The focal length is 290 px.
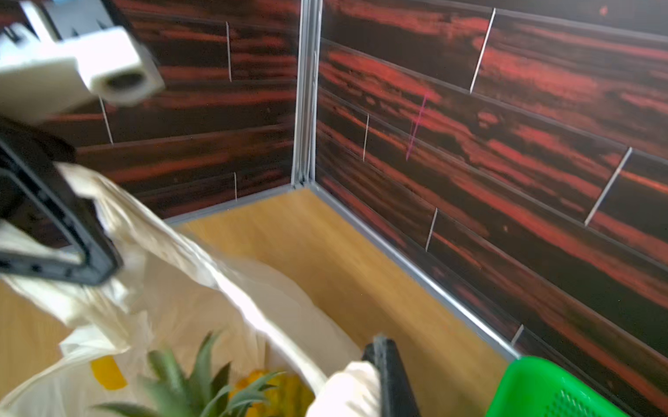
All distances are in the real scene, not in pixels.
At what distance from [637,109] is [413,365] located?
1.490 ft

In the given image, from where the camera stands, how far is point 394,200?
0.674 m

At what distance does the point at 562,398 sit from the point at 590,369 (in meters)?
0.121

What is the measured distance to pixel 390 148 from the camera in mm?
636

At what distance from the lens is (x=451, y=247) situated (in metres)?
0.576

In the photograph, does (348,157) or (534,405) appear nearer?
(534,405)

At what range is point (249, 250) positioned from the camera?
661mm

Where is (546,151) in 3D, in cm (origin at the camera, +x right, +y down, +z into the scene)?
(30.9, -7.7, 38.4)

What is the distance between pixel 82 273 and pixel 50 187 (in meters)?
0.043

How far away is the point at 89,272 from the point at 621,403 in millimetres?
646

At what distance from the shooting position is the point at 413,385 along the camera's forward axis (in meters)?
0.455

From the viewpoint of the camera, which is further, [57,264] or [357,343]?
[357,343]

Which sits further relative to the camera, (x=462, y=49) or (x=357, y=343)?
(x=357, y=343)

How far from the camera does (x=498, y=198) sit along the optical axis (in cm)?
46.5

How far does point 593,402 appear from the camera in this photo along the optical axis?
342mm

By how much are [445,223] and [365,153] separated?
0.255 m

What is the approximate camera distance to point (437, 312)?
56.6cm

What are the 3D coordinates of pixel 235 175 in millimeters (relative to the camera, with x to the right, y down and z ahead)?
(-260, -87, 836)

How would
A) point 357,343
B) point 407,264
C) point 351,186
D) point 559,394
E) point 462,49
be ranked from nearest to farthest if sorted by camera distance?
1. point 559,394
2. point 462,49
3. point 357,343
4. point 407,264
5. point 351,186

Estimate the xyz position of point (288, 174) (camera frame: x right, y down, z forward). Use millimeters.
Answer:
(-134, -102, 941)

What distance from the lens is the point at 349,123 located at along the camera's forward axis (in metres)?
0.731

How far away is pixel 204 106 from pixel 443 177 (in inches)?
21.77

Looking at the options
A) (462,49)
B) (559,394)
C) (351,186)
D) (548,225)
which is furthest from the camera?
(351,186)
